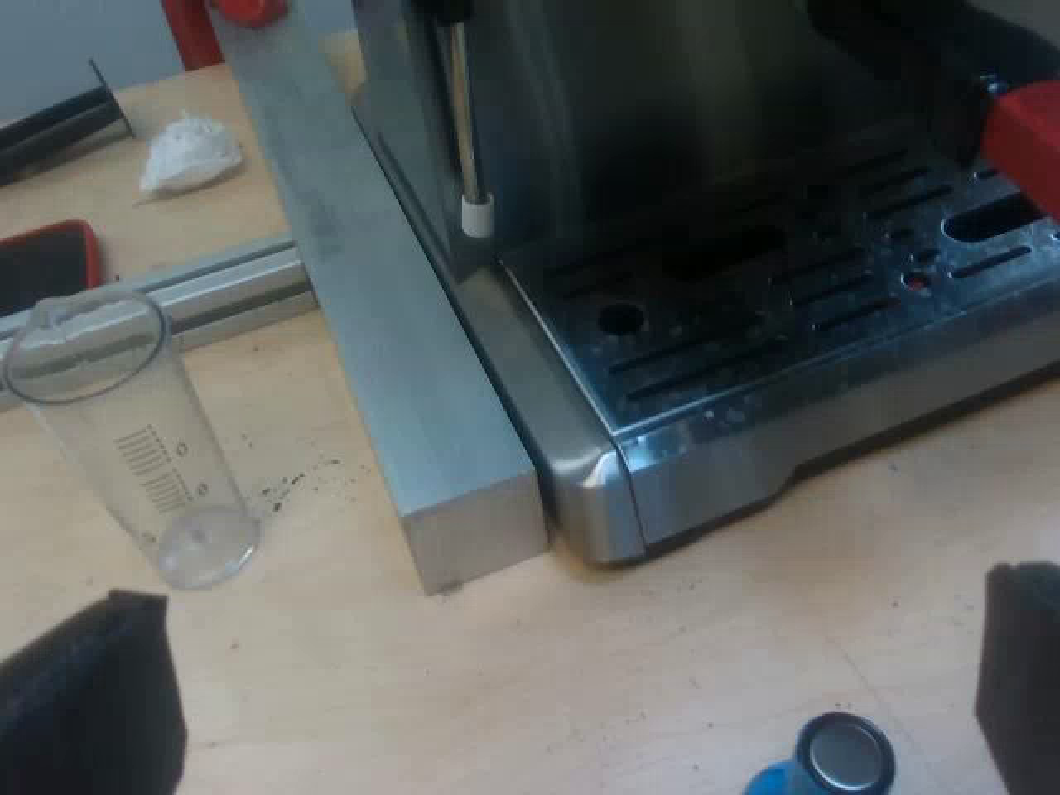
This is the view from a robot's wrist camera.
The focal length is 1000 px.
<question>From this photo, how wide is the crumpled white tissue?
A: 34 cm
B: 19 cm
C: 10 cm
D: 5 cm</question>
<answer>D</answer>
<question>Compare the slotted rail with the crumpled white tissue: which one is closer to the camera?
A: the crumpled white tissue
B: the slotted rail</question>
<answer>B</answer>
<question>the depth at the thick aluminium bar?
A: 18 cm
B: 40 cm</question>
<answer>B</answer>
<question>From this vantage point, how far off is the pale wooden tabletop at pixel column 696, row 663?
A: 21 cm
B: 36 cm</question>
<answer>B</answer>
